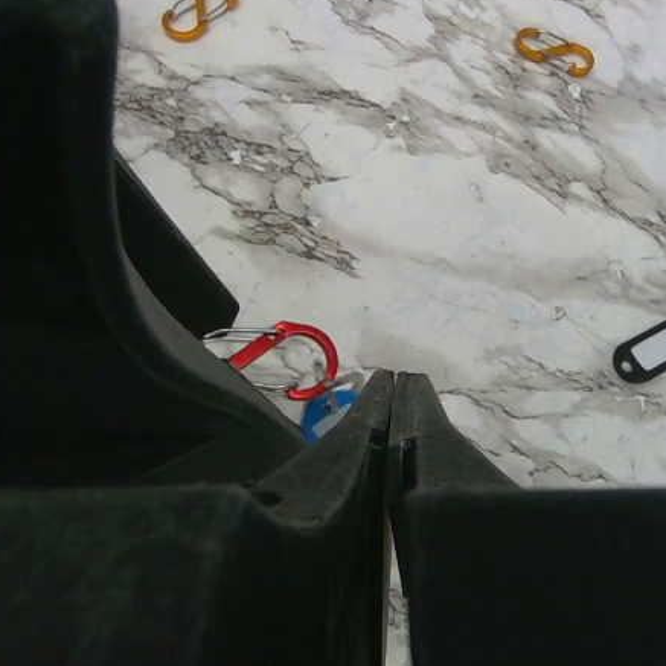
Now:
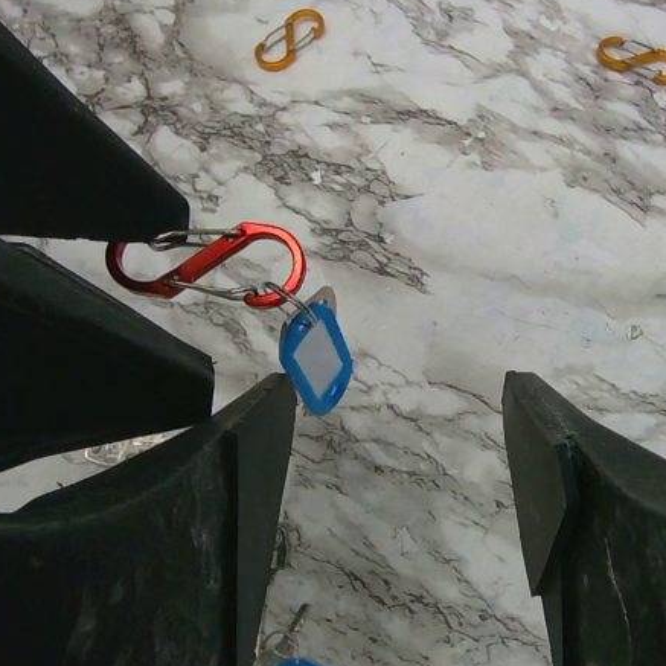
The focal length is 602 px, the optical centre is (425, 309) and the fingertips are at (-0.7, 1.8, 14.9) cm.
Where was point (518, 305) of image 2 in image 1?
[448, 288]
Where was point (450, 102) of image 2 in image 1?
[373, 84]
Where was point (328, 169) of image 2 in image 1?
[248, 149]
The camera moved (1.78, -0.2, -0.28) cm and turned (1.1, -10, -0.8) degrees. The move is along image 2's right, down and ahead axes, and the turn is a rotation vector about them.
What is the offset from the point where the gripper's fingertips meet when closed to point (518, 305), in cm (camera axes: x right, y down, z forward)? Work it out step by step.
In image 1: (448, 288)
Lens distortion: small
With the camera's turn undone = (448, 288) rotated by (-1.1, 10, 0.8) degrees = (555, 300)
Parallax in x = 555 − 518 = 37 px
Pixels from centre = 555 − 425 = 130 px
Depth = (focal length × move right − pixels from centre × move ahead) / parallax = (602 × 1.78 − 130 × (-0.28)) / 37 = (1071.56 − (-36.4)) / 37 = 1107.96 / 37 = 29.9 cm
Right of the camera = (x − centre x) × depth / focal length = (518 − 425) × 29.9 / 602 = 4.6 cm
Down from the camera = (y − centre y) × depth / focal length = (305 − 309) × 29.9 / 602 = -0.2 cm
From the fingertips = (right, down, depth) − fingertips = (4.6, -0.2, 29.9) − (-0.7, 1.8, 14.9) = (5.3, -2.0, 15.0) cm
Between the fingers? no
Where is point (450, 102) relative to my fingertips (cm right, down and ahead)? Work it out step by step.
In image 1: (373, 84)
Lens distortion: small
With the camera's turn undone = (373, 84) rotated by (-1.1, 10, 0.8) degrees = (481, 97)
Parallax in x = 481 − 450 = 31 px
Pixels from centre = 481 − 425 = 56 px
Depth = (focal length × move right − pixels from centre × move ahead) / parallax = (602 × 1.78 − 56 × (-0.28)) / 31 = (1071.56 − (-15.68)) / 31 = 1087.24 / 31 = 35.1 cm
Right of the camera = (x − centre x) × depth / focal length = (450 − 425) × 35.1 / 602 = 1.5 cm
Down from the camera = (y − centre y) × depth / focal length = (102 − 309) × 35.1 / 602 = -12.1 cm
From the fingertips = (right, down, depth) − fingertips = (1.5, -12.1, 35.1) − (-0.7, 1.8, 14.9) = (2.2, -13.9, 20.2) cm
Between the fingers? no
